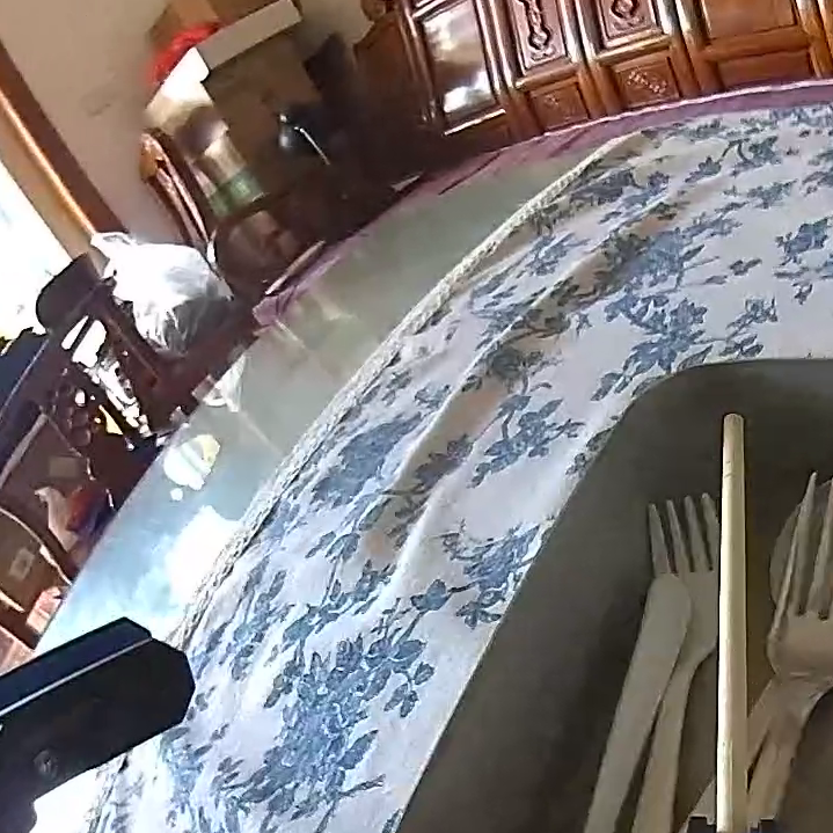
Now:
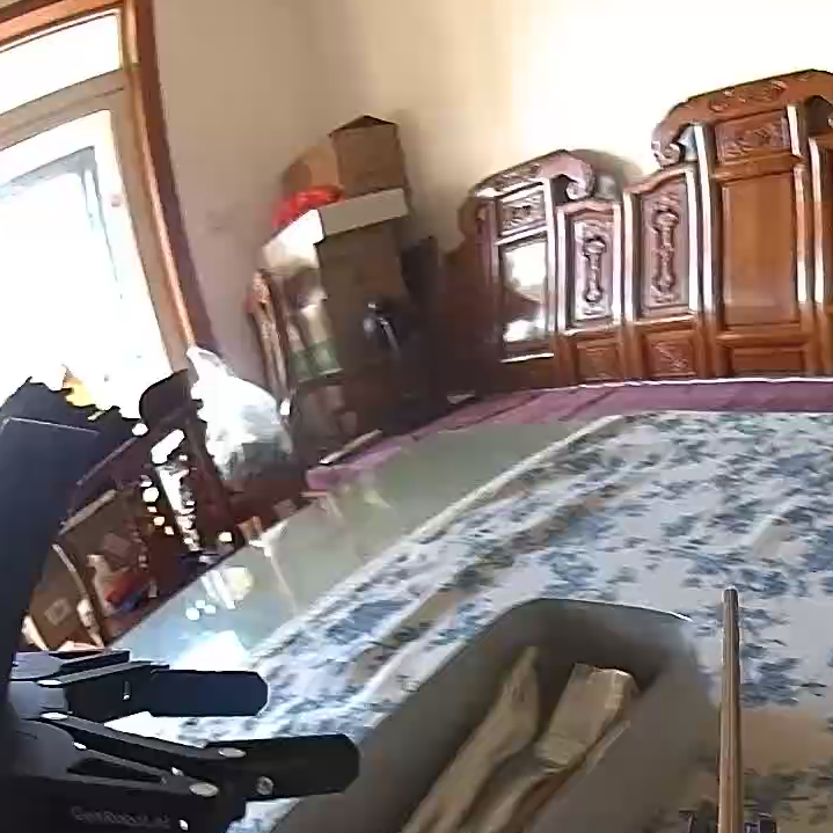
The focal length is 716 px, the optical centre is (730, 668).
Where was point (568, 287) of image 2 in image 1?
[508, 38]
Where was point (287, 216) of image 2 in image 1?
[165, 67]
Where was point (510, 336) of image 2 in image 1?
[449, 106]
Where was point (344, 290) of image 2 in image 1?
[248, 113]
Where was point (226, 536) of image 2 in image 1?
[178, 411]
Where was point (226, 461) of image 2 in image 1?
[160, 332]
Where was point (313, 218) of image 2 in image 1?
[193, 57]
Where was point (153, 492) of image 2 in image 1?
[83, 396]
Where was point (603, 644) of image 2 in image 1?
out of view
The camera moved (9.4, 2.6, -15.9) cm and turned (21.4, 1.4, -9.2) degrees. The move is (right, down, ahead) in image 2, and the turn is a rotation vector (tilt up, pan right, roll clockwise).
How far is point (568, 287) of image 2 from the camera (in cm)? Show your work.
In image 1: (508, 38)
Lens distortion: too large to triangulate
Depth ≈ 158.7 cm
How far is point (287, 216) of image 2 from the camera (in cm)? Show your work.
In image 1: (165, 67)
Lens distortion: too large to triangulate
Depth ≈ 152.9 cm
